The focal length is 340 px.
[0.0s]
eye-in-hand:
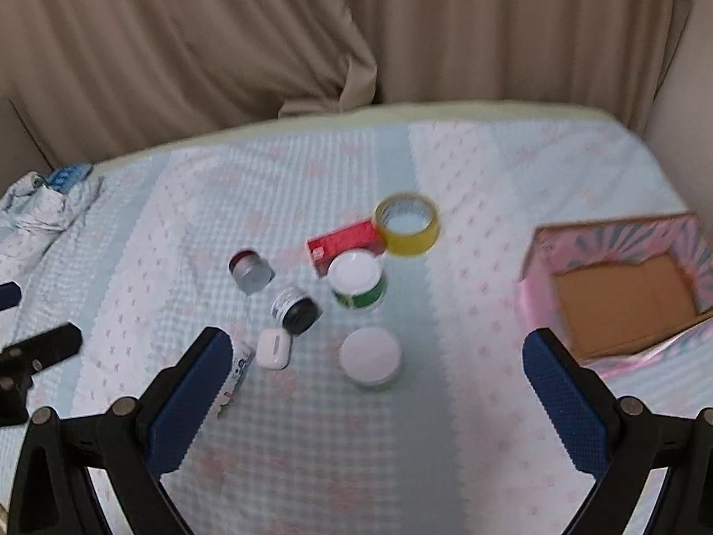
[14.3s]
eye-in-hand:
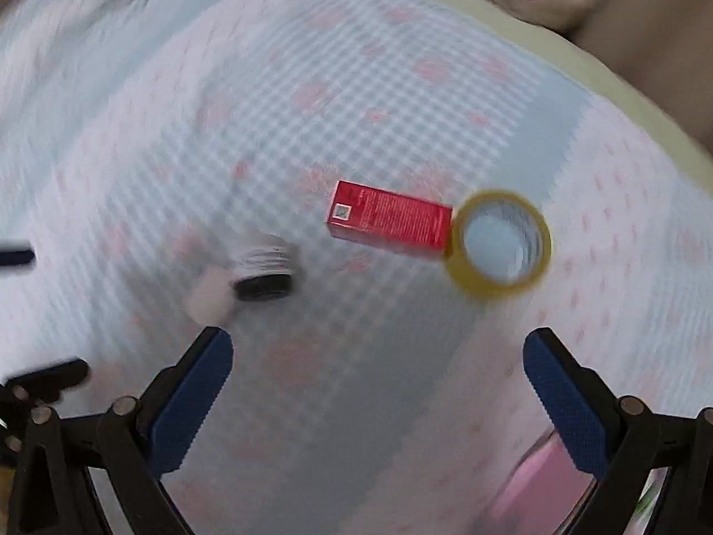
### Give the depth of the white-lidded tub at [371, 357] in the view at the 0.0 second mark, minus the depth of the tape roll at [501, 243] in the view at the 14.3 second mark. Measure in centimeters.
6.2 cm.

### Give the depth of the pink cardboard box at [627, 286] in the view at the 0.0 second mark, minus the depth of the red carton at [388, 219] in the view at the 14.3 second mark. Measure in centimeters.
12.2 cm.

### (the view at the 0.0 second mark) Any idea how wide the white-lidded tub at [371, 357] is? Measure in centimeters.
Around 7.4 cm.

